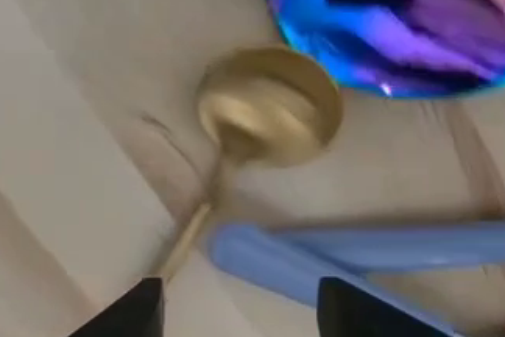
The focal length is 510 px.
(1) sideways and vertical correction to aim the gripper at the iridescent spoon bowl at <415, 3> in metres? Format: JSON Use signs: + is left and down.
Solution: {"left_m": -0.040, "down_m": -0.059}
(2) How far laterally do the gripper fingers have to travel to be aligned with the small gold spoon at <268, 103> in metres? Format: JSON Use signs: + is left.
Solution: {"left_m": -0.008}
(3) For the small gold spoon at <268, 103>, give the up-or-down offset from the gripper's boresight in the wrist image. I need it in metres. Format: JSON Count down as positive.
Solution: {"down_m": -0.035}
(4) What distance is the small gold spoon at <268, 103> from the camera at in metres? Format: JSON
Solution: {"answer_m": 0.134}
